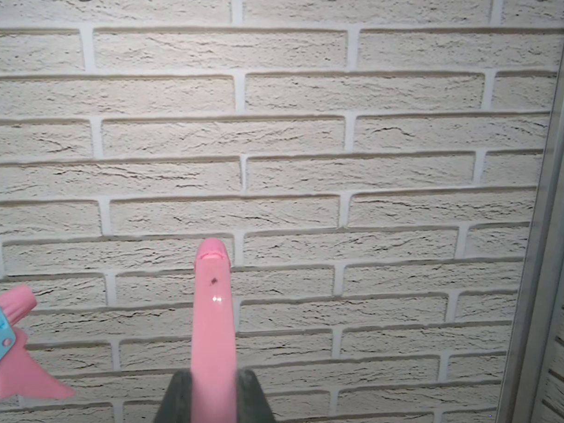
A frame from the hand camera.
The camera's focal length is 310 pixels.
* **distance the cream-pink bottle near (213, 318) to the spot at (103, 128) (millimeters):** 337
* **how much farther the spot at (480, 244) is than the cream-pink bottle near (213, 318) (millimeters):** 416
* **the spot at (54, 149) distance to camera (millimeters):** 336
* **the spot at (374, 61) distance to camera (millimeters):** 424
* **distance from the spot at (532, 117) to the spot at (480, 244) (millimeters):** 170
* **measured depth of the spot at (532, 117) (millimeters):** 498
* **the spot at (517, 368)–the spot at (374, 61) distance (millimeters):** 473
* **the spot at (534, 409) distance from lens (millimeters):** 547
